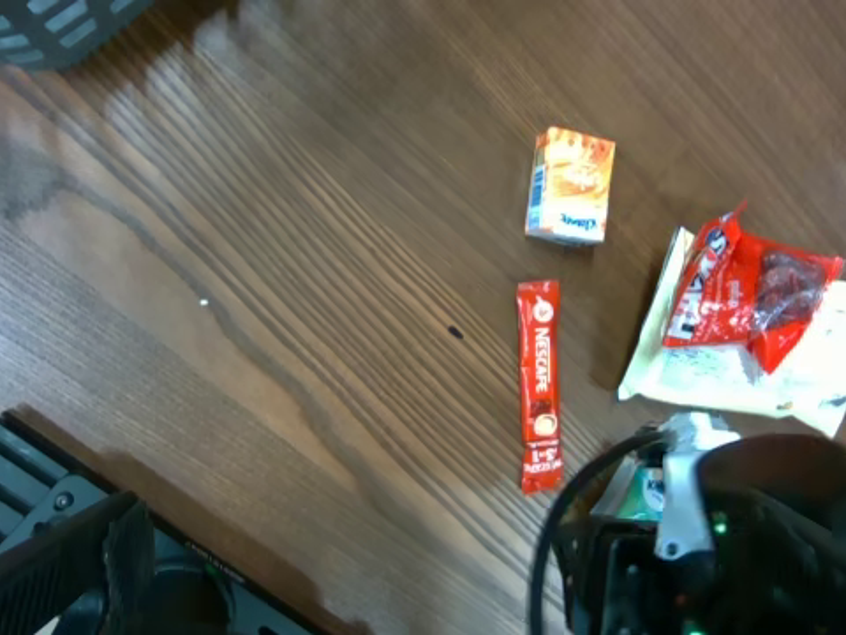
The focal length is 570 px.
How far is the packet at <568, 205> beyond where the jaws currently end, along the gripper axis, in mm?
321 millimetres

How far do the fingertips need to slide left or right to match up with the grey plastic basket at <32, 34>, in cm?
19.1 centimetres left

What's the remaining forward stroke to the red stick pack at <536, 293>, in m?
0.309 metres

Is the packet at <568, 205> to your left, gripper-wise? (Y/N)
N

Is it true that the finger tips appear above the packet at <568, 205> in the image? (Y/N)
N

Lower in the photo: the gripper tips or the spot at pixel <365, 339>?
the gripper tips

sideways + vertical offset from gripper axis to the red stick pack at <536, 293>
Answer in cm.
7.1 centimetres right, 9.3 centimetres down

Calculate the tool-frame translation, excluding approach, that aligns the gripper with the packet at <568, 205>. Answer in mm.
90 millimetres right, 32 millimetres down

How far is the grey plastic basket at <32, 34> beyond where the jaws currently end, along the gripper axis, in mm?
228 millimetres

